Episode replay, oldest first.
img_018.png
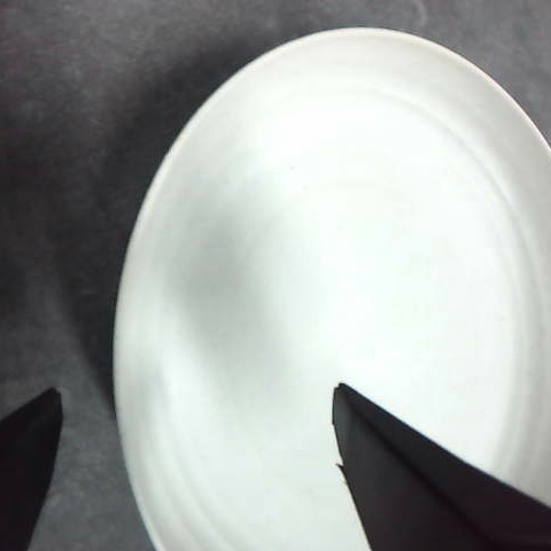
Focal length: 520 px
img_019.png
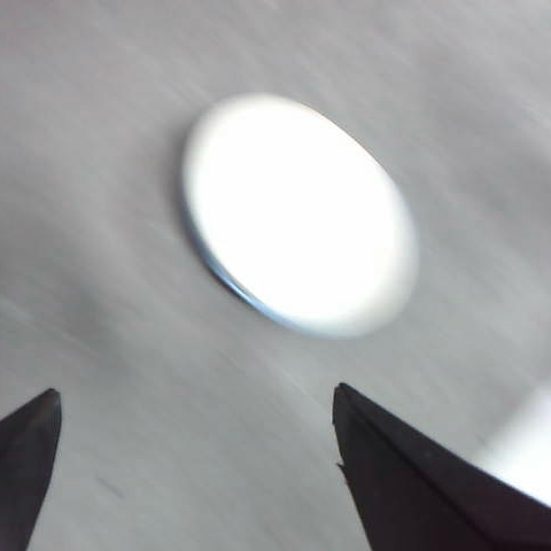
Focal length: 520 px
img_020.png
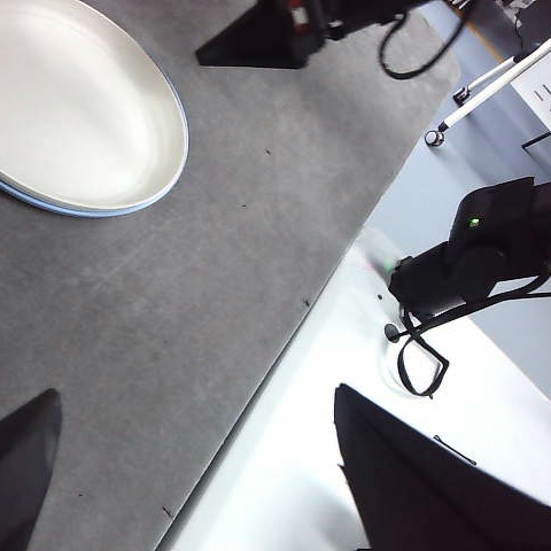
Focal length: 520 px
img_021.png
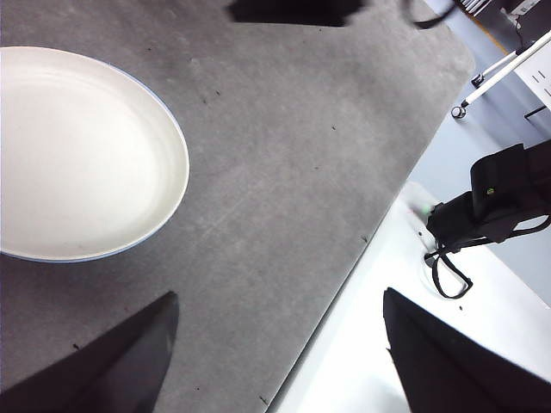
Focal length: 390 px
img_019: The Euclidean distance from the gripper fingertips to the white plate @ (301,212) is 35.9 centimetres.
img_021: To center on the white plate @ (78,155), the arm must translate left.
